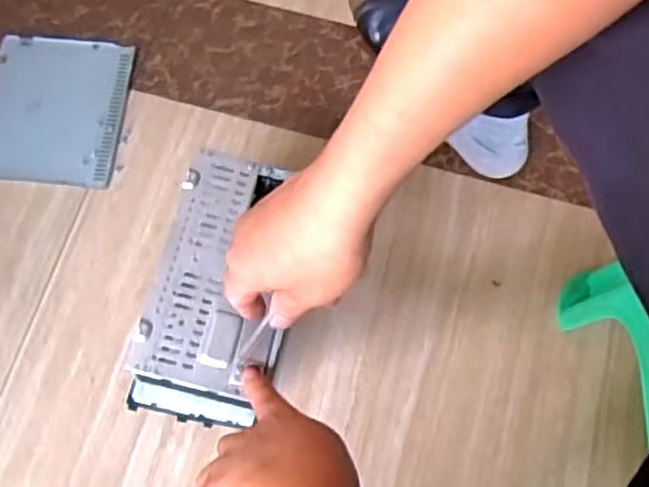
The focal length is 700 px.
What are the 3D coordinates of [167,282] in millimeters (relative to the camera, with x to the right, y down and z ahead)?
(-116, 29, 517)

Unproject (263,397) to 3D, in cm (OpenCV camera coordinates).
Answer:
(-4.1, 10.4, 47.4)

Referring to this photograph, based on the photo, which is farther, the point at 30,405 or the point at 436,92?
the point at 30,405

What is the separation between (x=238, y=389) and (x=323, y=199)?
0.196 m

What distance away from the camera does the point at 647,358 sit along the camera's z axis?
562mm

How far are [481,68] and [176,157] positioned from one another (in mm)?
512

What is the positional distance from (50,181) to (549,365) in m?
0.559

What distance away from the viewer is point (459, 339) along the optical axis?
2.322 feet

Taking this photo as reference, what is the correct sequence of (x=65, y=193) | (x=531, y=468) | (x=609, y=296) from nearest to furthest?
(x=609, y=296)
(x=531, y=468)
(x=65, y=193)

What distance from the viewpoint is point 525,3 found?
306 millimetres

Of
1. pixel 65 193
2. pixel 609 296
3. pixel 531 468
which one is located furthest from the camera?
pixel 65 193

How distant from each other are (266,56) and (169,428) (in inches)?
16.74

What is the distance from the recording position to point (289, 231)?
38.7 cm

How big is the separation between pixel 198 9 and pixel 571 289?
53.1 centimetres

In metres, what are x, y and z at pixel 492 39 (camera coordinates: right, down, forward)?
(0.076, -0.092, 0.318)

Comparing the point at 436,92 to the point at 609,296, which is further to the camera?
the point at 609,296

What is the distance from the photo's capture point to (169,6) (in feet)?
2.752

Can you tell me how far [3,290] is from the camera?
0.721m

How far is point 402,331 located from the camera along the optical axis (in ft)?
2.309

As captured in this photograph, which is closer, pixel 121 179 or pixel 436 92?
pixel 436 92

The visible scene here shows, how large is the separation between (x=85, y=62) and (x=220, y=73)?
0.155m

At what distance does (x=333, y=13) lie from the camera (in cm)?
83.7

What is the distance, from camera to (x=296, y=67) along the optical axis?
80.8 centimetres
